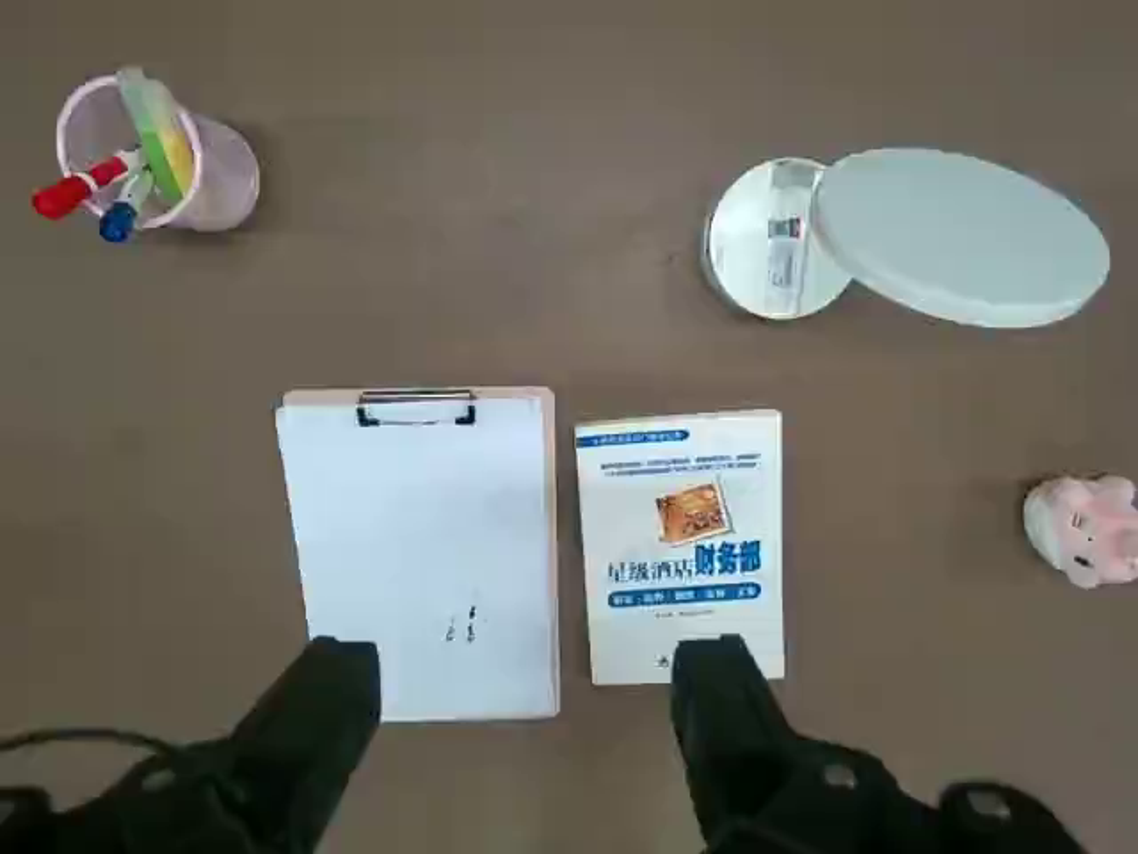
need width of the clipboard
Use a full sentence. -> The clipboard is approximately 22.4 centimeters in width.
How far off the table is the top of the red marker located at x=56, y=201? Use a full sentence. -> Measured up from the table, the highest point of the red marker located at x=56, y=201 is at 13.3 centimeters.
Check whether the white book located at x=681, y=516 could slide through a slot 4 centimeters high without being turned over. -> yes
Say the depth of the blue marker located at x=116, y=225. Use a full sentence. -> The camera's distance to the blue marker located at x=116, y=225 comes out to 41.2 centimeters.
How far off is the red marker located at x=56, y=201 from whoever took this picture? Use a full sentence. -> The camera sees the red marker located at x=56, y=201 at a depth of 40.7 centimeters.
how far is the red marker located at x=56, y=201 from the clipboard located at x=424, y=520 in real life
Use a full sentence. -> A string stretched from the clipboard located at x=424, y=520 to the red marker located at x=56, y=201 would measure 33.2 centimeters.
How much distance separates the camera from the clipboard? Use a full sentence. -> The clipboard lies at roughly 58.7 centimeters from the camera.
